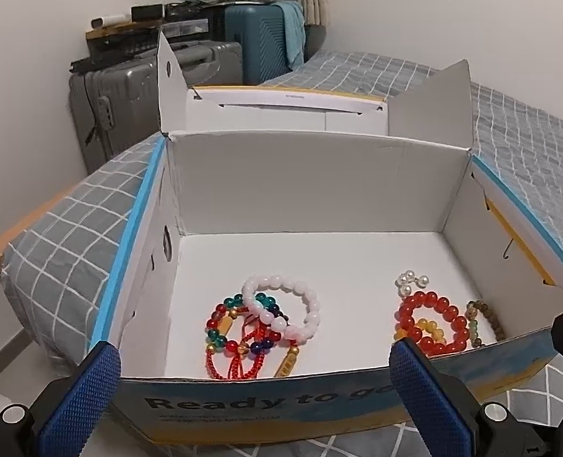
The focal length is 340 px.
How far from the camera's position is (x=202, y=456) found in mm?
213

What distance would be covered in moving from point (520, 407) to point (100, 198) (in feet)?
1.734

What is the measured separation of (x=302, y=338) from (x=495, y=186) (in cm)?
25.0

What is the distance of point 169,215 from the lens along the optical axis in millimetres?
310

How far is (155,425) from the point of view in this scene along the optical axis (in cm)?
15.9

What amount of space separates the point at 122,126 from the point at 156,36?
30.8cm

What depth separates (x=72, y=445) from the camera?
6.1 cm

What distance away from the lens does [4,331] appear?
0.688 m

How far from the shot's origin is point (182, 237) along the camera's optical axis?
356 mm

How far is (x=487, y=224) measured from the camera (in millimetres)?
315

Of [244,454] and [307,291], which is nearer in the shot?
[244,454]

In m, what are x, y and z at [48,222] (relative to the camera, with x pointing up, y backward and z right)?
(0.014, -0.372, -0.311)

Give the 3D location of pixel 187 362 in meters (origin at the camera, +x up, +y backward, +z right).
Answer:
(-0.106, -0.242, -0.074)

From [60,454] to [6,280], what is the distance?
1.442 feet

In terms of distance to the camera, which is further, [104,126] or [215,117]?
[104,126]

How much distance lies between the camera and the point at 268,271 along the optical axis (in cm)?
32.8

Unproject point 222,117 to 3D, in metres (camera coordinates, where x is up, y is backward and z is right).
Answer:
(0.180, -0.511, -0.091)

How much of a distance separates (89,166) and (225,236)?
0.668 metres

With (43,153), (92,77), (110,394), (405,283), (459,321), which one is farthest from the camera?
(43,153)

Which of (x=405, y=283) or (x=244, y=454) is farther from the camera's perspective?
(x=405, y=283)

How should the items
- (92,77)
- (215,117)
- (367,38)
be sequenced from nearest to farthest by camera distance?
(215,117) → (92,77) → (367,38)

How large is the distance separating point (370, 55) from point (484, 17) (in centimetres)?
50.6

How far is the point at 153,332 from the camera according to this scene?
0.713 ft
